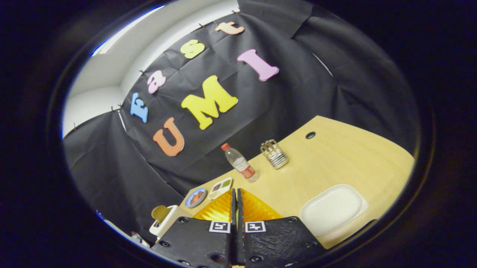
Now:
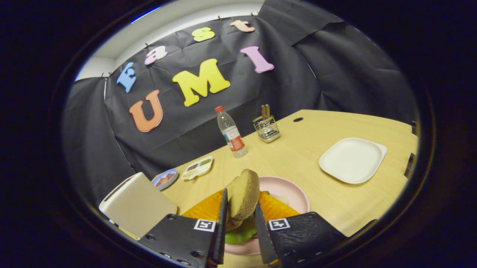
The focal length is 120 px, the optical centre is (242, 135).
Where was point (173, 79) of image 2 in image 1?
[182, 105]
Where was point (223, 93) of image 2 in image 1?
[233, 111]
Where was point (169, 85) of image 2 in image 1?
[180, 111]
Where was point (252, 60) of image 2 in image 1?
[252, 67]
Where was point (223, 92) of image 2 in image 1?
[233, 110]
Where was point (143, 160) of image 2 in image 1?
[177, 178]
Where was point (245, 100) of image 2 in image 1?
[257, 114]
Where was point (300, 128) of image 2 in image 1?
[309, 151]
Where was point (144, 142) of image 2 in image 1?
[174, 164]
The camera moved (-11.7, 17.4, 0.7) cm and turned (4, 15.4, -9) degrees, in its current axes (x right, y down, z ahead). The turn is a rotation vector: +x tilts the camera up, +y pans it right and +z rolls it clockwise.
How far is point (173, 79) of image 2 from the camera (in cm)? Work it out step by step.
Same point in image 1: (182, 105)
Lens distortion: too large to triangulate
Depth by eye ≈ 69.5 cm
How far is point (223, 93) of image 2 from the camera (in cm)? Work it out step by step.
Same point in image 1: (233, 111)
Lens distortion: too large to triangulate
Depth by eye ≈ 78.7 cm
